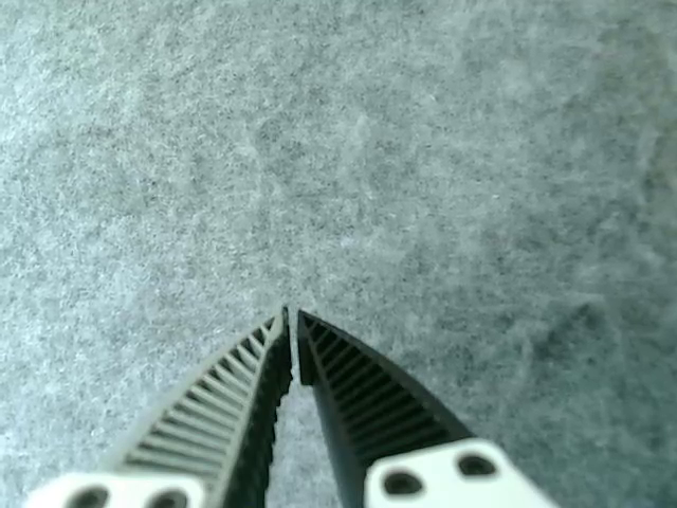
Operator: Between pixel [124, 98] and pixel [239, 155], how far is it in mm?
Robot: My estimate is 49 mm.
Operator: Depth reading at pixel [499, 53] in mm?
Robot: 149 mm.
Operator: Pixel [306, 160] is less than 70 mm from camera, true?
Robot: no
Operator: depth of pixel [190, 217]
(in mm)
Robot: That's 166 mm.
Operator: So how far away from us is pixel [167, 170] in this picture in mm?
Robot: Close to 169 mm.
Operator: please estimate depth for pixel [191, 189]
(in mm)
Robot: Approximately 167 mm.
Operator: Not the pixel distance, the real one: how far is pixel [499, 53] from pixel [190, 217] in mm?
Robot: Best guess: 113 mm.
